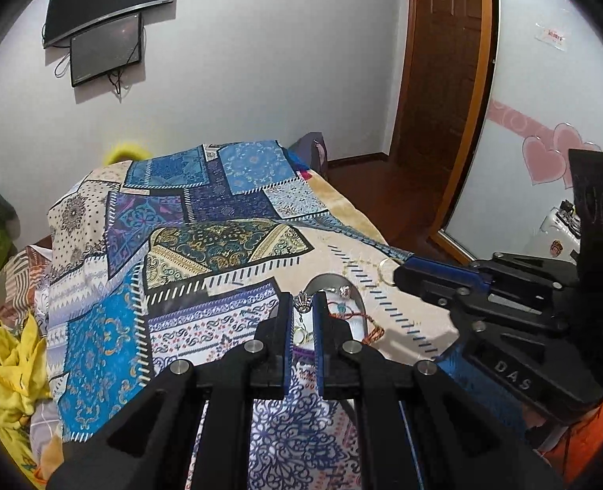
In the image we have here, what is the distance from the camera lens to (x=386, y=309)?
0.26m

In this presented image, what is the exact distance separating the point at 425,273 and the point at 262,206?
1.659 feet

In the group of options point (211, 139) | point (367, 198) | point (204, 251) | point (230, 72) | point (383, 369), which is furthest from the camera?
point (367, 198)

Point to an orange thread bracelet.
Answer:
[372, 334]

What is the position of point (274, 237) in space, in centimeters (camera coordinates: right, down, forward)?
(-4.0, -1.1, 36.1)

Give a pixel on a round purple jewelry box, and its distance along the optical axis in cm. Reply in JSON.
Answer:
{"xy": [359, 300], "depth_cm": 24.1}

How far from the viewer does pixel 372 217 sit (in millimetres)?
1457

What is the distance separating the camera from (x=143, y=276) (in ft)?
0.88

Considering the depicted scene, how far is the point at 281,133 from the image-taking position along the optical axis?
57.95 inches

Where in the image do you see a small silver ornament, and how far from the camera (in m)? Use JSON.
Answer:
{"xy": [303, 302], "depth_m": 0.256}

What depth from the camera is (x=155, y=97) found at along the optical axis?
2.997 ft

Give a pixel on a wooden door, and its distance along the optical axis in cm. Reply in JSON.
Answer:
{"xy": [441, 83], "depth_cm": 125.0}

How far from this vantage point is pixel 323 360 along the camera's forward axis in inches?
2.96

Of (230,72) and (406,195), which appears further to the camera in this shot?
(406,195)

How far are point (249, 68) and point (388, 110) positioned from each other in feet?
4.24

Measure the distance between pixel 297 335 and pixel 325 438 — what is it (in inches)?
4.18

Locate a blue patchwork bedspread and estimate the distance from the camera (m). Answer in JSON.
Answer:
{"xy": [186, 236], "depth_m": 0.328}

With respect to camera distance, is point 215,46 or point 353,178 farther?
point 353,178

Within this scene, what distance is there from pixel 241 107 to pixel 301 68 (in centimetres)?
46.2

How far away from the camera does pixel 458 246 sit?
1097 mm

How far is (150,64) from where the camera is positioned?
77.6cm

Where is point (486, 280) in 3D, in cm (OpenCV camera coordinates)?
(11.3, 2.3, 11.6)

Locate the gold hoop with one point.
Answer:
(387, 271)
